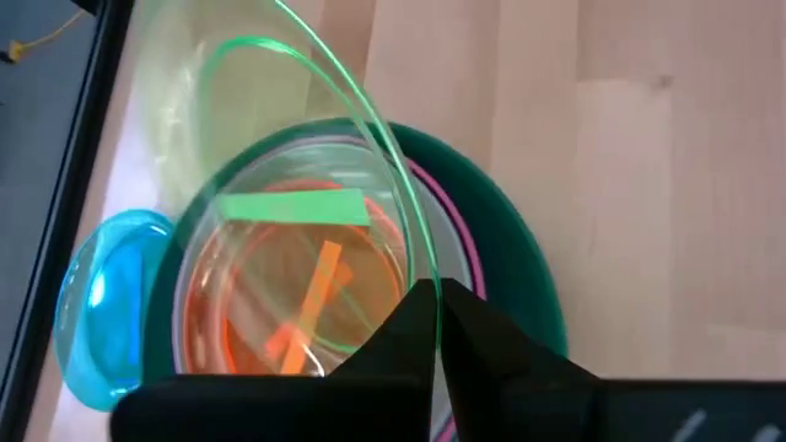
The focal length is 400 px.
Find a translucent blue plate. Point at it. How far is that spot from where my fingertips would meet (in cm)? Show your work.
Where the fingertips would meet: at (433, 294), depth ~ 11.0 cm
Translucent blue plate: at (113, 269), depth ~ 34.2 cm
Forward = object depth - fingertip depth = 34.2 - 11.0 = 23.2 cm
Right of the fingertips ~ -25.6 cm
Down from the fingertips ~ 1.9 cm
Total distance = sqrt(forward**2 + right**2 + down**2) = sqrt(23.2**2 + (-25.6)**2 + 1.9**2) = 34.6 cm
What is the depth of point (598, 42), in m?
0.238
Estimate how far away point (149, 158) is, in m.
0.361
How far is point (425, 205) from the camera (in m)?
0.204
